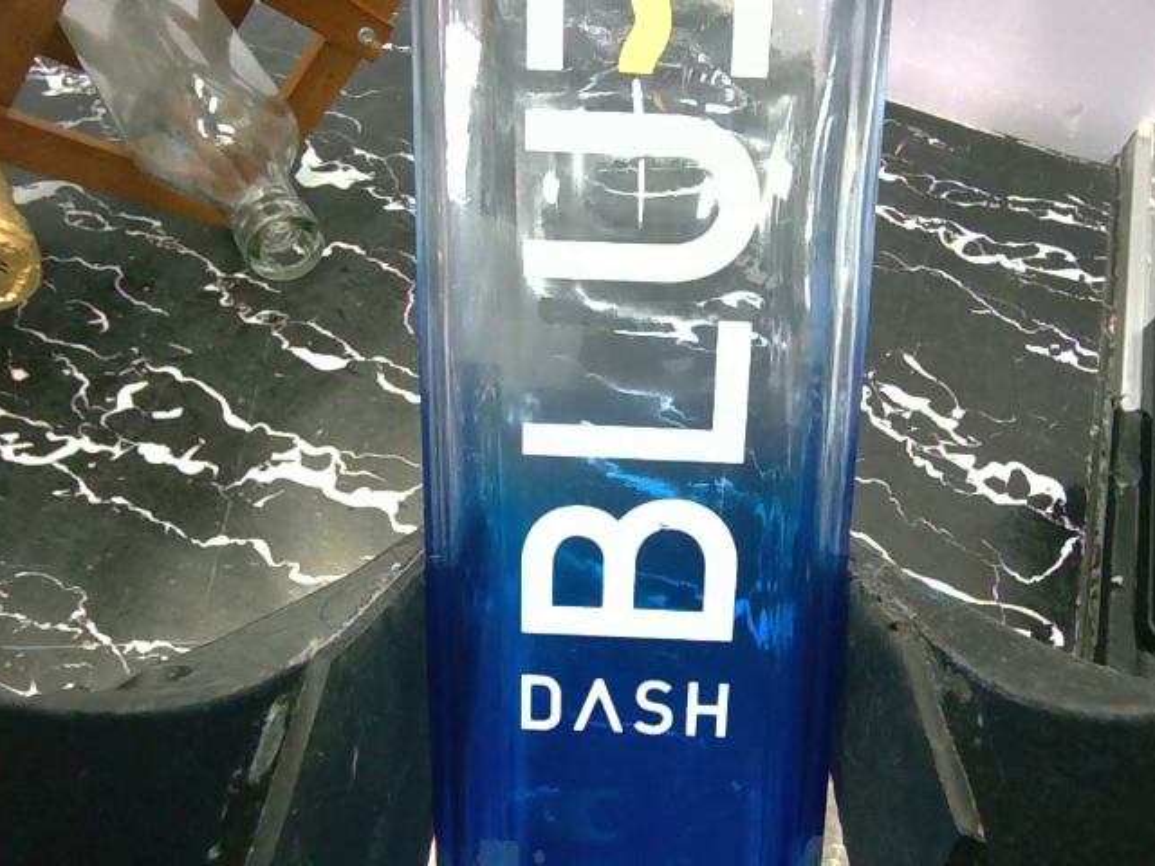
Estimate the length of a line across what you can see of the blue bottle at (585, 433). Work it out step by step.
True span ≈ 5.6 cm
Edges: (425, 433), (854, 433)
Span in the image = 854 - 425 = 429 px
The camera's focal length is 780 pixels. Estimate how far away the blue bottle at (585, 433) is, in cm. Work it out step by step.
Distance from the camera = focal length · true span / span in the image = 780 · 5.6 / 429 = 10.2 cm
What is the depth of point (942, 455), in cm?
35.2
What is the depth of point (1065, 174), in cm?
49.0
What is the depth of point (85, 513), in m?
0.294
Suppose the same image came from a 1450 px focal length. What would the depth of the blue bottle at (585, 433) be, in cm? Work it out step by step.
Distance from the camera = focal length · true span / span in the image = 1450 · 5.6 / 429 = 18.9 cm
